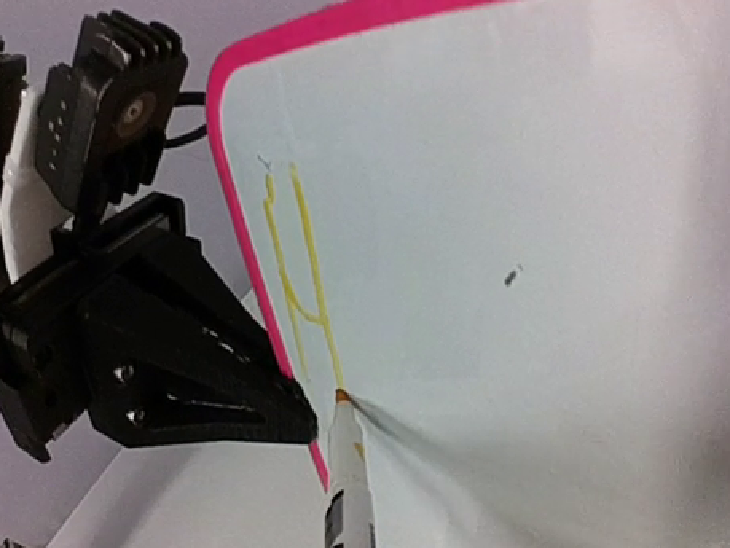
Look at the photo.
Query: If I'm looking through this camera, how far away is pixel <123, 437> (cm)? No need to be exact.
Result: Looks like 18 centimetres.
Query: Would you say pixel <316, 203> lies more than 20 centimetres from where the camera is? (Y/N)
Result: N.
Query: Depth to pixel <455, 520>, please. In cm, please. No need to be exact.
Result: Maybe 12 centimetres.
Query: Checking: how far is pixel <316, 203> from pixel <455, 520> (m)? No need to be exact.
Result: The distance is about 0.08 metres.
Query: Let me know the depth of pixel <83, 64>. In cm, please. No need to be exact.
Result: Pixel <83, 64> sits about 12 centimetres away.
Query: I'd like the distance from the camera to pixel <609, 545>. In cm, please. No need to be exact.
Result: 8 centimetres.
